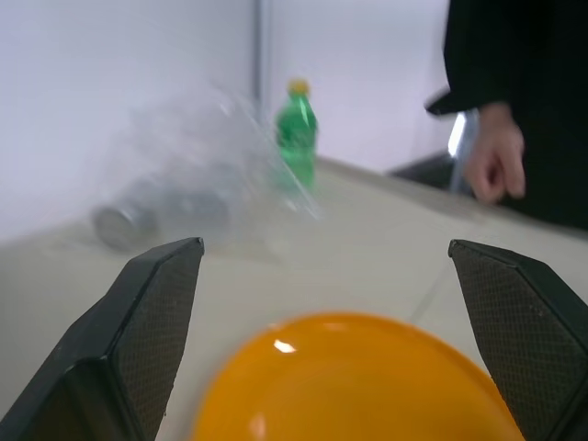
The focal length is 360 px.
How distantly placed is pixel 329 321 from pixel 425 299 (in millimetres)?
109

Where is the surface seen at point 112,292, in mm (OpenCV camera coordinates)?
(-34, 13, 68)

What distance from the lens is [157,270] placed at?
73 millimetres

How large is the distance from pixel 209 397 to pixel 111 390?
186 millimetres

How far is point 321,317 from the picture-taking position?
294 mm

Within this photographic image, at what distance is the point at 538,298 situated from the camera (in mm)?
67

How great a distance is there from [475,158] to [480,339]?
0.49 metres

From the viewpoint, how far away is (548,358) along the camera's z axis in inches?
2.51

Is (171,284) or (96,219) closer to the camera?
(171,284)

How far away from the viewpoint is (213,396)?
0.734ft

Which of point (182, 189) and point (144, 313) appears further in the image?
point (182, 189)

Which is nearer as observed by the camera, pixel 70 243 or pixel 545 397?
pixel 545 397

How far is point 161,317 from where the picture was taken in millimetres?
72

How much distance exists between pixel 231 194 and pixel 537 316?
394 millimetres

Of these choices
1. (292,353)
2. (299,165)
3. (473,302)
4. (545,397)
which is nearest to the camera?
(545,397)

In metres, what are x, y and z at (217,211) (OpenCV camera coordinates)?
(-0.091, -0.012, 0.428)

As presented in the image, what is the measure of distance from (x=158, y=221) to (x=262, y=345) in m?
0.21

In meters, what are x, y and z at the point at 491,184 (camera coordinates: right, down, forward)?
(0.277, -0.053, 0.507)

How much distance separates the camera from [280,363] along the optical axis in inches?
10.37

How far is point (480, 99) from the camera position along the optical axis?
527mm

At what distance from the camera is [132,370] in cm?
6.1

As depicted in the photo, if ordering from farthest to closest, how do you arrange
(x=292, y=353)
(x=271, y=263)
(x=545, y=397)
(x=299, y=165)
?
(x=299, y=165) → (x=271, y=263) → (x=292, y=353) → (x=545, y=397)

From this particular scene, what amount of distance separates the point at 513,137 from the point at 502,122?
31mm
